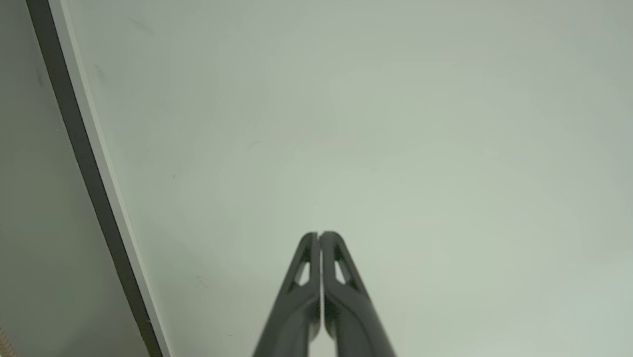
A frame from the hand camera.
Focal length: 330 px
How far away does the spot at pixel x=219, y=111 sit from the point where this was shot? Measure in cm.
about 62.4 centimeters
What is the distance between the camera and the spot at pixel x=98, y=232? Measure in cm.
about 71.6 centimeters
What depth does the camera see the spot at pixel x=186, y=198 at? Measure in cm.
about 69.4 centimeters
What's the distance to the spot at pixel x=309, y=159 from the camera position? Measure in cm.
about 65.6 centimeters
